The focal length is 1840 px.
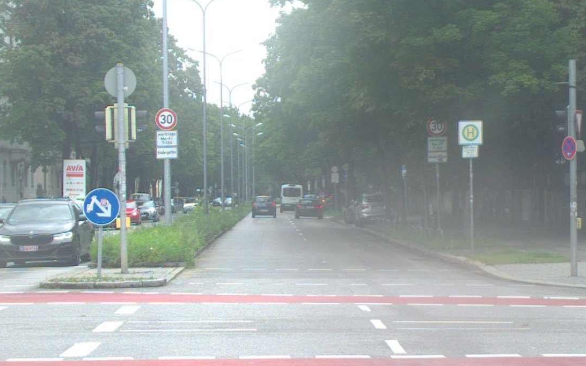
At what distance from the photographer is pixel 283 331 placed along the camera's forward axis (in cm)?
2004

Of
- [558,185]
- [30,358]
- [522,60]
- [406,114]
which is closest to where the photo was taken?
[30,358]

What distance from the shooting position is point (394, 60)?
4945 cm

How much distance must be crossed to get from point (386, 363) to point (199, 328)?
434 cm

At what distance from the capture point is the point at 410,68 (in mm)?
49195

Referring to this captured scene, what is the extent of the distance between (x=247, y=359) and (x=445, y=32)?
3176 centimetres

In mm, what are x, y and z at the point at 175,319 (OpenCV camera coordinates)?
(-1410, 1626, 22076)

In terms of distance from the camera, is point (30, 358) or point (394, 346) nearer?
point (30, 358)

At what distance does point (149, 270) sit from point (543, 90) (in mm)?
19685

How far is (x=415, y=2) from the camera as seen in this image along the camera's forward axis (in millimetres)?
47154

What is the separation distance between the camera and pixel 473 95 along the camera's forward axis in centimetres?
4798

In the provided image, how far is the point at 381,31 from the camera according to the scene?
47.5m

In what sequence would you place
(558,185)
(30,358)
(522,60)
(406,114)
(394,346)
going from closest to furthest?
(30,358)
(394,346)
(522,60)
(406,114)
(558,185)

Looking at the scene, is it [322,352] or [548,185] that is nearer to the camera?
[322,352]

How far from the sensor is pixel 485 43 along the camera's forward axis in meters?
49.7

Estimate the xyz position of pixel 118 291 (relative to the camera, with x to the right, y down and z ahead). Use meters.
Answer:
(-2.67, 1.67, 28.22)

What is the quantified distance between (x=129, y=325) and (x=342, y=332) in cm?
273

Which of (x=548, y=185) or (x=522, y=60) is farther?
(x=548, y=185)

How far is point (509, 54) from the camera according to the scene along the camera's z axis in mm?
46945

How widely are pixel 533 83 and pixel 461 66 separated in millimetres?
1954

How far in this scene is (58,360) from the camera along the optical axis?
1688 cm

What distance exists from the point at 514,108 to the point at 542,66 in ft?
6.76

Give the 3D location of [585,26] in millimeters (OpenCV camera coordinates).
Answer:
(7829, -4157, 49255)
